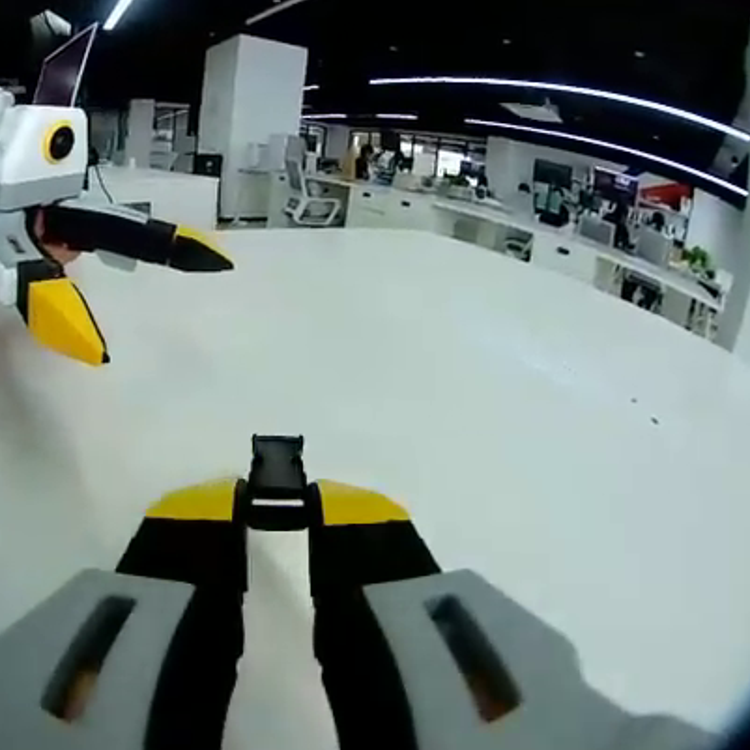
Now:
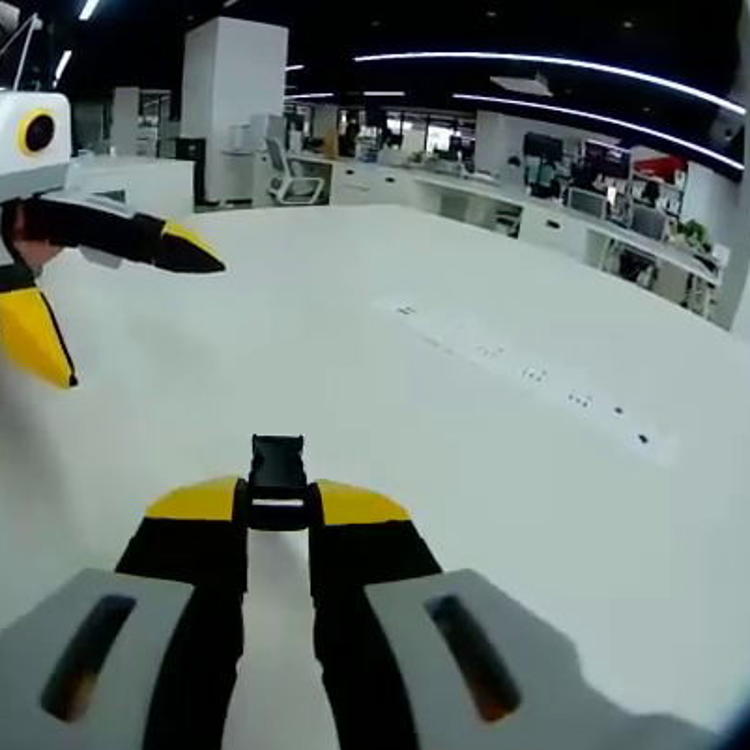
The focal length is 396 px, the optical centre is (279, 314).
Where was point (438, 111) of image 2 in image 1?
[449, 135]
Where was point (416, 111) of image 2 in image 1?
[427, 134]
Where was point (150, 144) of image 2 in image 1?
[166, 158]
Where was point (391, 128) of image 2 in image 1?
[404, 151]
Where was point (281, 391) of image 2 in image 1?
[390, 379]
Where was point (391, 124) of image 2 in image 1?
[404, 147]
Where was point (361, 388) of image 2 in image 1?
[448, 378]
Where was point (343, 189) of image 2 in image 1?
[359, 212]
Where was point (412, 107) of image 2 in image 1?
[423, 131]
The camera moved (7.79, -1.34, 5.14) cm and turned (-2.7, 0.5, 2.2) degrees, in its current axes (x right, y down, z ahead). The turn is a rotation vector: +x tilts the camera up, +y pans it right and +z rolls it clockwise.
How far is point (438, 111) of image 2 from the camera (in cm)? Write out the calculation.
In image 1: (449, 135)
Lens distortion: too large to triangulate
Depth ≈ 480.7 cm
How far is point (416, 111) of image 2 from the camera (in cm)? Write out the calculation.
In image 1: (427, 134)
Lens distortion: too large to triangulate
Depth ≈ 492.9 cm
